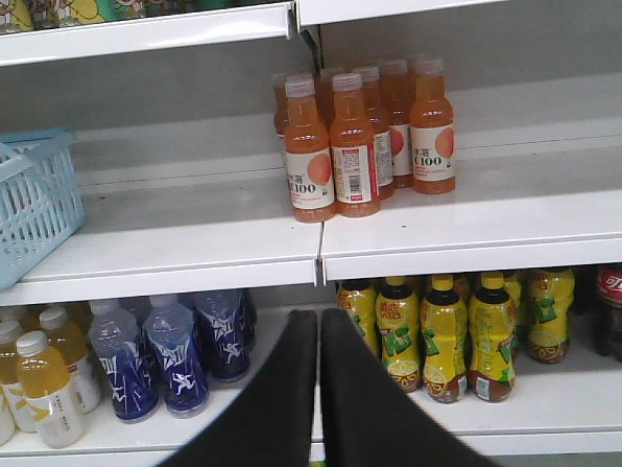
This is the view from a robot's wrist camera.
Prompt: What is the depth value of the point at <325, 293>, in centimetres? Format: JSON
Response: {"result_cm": 107.8}

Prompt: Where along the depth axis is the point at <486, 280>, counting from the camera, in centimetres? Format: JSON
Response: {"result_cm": 73.3}

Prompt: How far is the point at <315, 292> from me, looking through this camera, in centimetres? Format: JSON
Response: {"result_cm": 108.0}

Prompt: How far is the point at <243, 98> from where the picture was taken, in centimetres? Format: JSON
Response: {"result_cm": 92.1}

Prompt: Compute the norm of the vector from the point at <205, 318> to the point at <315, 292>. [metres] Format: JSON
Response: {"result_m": 0.289}

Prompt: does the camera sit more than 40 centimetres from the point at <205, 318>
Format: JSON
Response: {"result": true}

